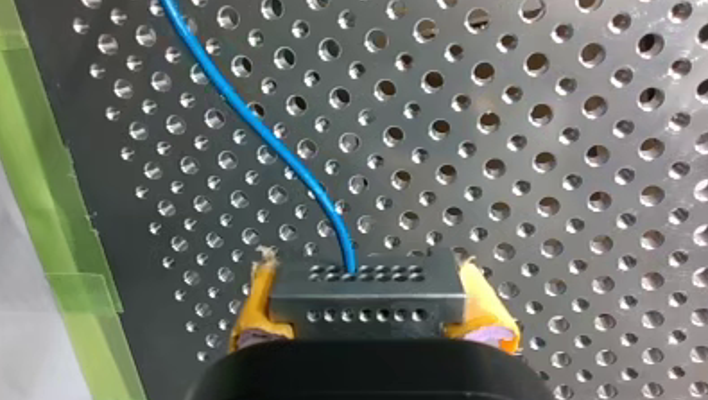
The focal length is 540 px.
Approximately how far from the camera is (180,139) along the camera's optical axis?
255 millimetres

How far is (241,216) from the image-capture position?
265 mm

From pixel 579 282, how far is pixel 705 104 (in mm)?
88

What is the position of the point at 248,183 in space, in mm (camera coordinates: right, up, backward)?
(-50, 8, -257)

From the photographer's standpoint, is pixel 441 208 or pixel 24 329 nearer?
pixel 441 208

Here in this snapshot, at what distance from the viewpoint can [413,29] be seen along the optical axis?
21.5 cm

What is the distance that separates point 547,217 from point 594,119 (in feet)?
0.15

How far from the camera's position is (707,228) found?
0.731ft

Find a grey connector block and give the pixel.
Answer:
(370, 293)

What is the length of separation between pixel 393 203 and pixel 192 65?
10.8 centimetres

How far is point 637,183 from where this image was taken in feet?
0.72

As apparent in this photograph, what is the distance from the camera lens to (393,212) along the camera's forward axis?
0.812 feet

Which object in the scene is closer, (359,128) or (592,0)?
(592,0)

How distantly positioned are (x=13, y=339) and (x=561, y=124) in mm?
343

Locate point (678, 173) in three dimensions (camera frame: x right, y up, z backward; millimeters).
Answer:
(130, 11, -217)

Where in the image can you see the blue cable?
[242,113]

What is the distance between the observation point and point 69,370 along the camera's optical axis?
1.105 feet

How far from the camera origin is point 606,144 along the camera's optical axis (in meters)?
0.22

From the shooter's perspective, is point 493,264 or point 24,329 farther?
point 24,329
